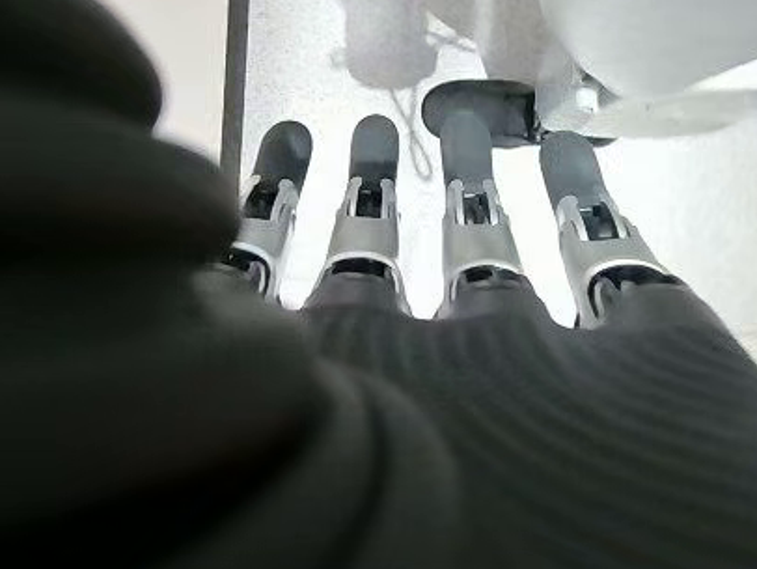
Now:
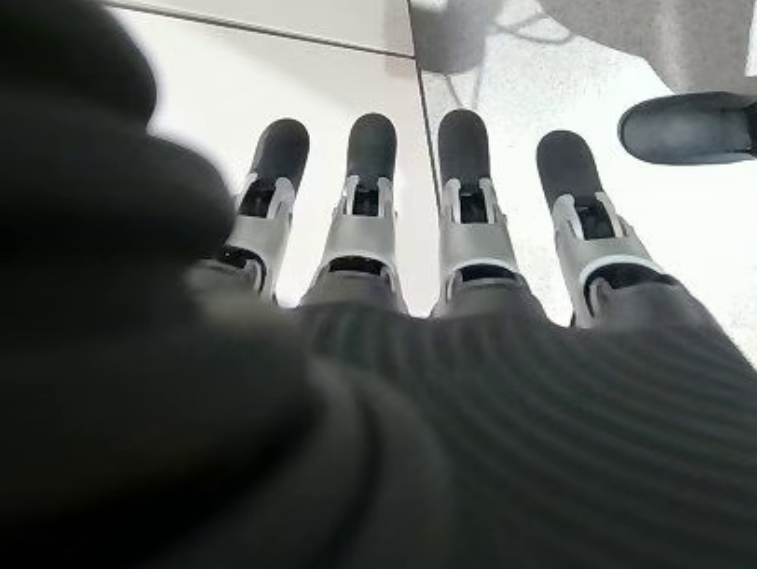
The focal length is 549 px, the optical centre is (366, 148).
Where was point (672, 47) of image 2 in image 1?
[484, 32]
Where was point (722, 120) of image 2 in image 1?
[505, 104]
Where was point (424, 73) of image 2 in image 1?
[253, 6]
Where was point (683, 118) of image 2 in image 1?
[476, 98]
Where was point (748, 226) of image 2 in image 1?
[515, 212]
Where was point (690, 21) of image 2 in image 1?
[504, 11]
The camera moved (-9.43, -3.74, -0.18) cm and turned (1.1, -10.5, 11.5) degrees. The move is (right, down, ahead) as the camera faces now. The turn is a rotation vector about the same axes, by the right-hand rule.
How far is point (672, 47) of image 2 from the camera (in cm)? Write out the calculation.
In image 1: (484, 32)
Lens distortion: small
Without the rotation = (484, 32) rotated by (-1.1, 10.5, -11.5) degrees = (567, 4)
Shift in x = 567 - 672 = -105 px
Pixels from centre = 567 - 366 = 201 px
Depth = (focal length · move right - pixels from centre · move ahead) / shift = (549 · (-9.43) - 201 · (-0.18)) / (-105) = (-5177.07 - (-36.18)) / (-105) = -5140.89 / (-105) = 49.0 cm
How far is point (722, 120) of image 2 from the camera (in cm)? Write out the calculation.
In image 1: (505, 104)
Lens distortion: small
Without the rotation = (505, 104) rotated by (-1.1, 10.5, -11.5) degrees = (606, 73)
Shift in x = 606 - 722 = -116 px
Pixels from centre = 606 - 366 = 240 px
Depth = (focal length · move right - pixels from centre · move ahead) / shift = (549 · (-9.43) - 240 · (-0.18)) / (-116) = (-5177.07 - (-43.2)) / (-116) = -5133.87 / (-116) = 44.3 cm
